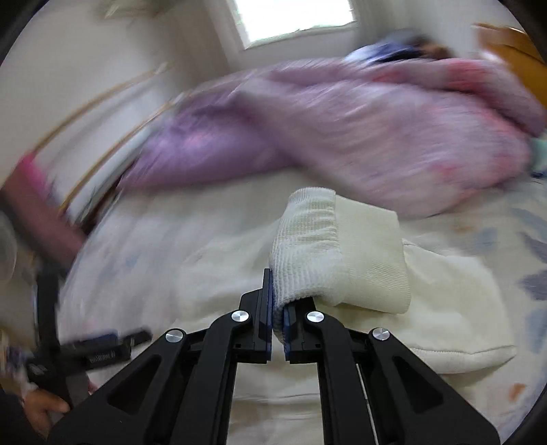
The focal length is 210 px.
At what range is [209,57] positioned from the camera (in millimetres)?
2043

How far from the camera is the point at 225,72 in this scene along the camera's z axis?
7.273ft

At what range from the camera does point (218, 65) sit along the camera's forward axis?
7.024 feet
